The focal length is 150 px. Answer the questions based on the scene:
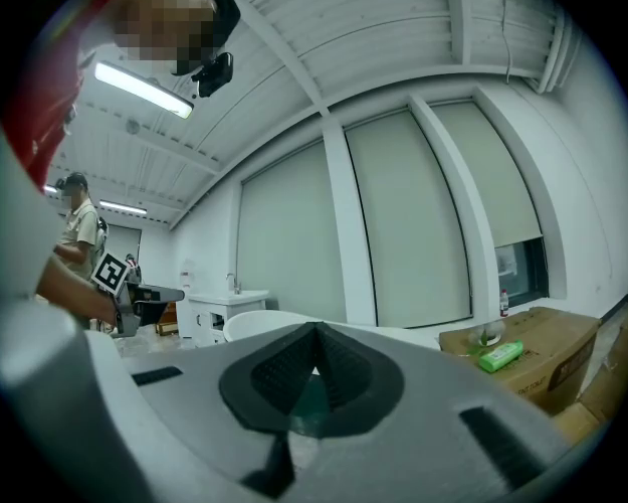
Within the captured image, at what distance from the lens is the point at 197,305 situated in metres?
1.369

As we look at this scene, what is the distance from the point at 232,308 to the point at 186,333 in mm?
1902

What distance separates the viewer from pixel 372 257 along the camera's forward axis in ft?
3.934

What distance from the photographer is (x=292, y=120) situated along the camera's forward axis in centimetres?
141.2

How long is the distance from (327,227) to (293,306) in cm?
85.8

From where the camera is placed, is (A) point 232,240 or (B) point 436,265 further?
(A) point 232,240

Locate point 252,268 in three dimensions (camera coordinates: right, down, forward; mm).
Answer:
(-787, 214, 1870)

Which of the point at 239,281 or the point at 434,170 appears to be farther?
the point at 239,281

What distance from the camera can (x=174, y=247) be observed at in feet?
11.809

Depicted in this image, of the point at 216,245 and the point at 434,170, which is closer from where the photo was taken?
the point at 434,170

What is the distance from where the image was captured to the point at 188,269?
2211mm

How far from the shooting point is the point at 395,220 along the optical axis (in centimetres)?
113.2

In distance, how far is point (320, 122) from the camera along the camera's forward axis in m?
1.404

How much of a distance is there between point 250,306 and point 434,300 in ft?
5.057

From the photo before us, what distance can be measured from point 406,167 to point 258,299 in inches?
71.82

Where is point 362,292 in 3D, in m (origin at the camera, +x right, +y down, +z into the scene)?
(0.362, 0.306, 1.092)

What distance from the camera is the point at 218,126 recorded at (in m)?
1.450
